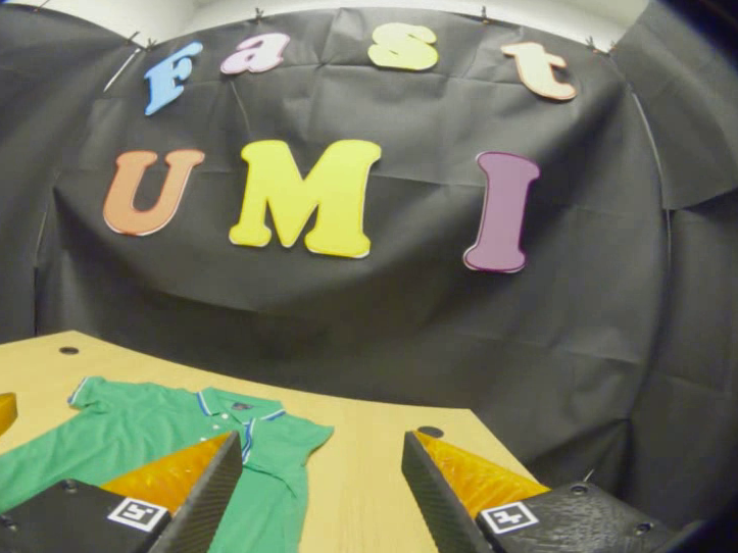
> How far into the scene is the spot at pixel (556, 422), counting from the camera (centimetres)?
62.1
> I need to know which is nearer the camera, the spot at pixel (118, 308) or the spot at pixel (288, 522).
spot at pixel (288, 522)
> Work out whether the bare table at (375, 531) or the spot at pixel (340, 279) is the more distant one.
spot at pixel (340, 279)
> Please report the distance between the lens and the spot at pixel (529, 260). (in centimetres)
68.6
> What distance separates the spot at pixel (225, 337) from the bare table at (375, 531) (centimetres)?
64.3
> distance from the spot at pixel (340, 279) to the spot at pixel (529, 260) (centimetres)?
44.1
> Looking at this photo, what's the depth of the spot at pixel (536, 284) (centimetres)?
68.5
> Camera distance of the spot at pixel (225, 337) (centimetres)?
76.0
